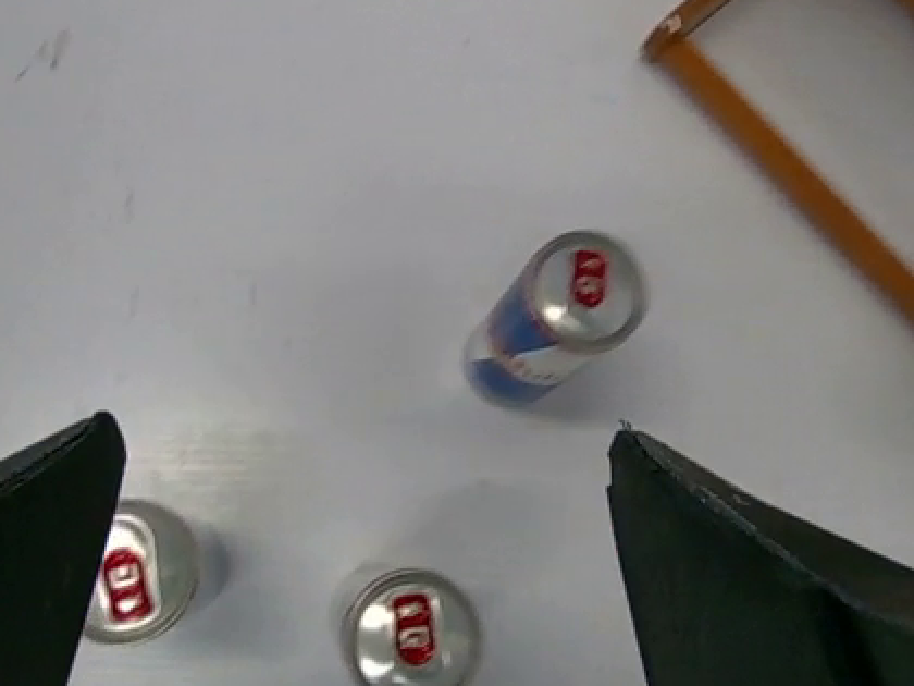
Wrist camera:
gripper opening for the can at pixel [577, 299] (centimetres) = 4.5
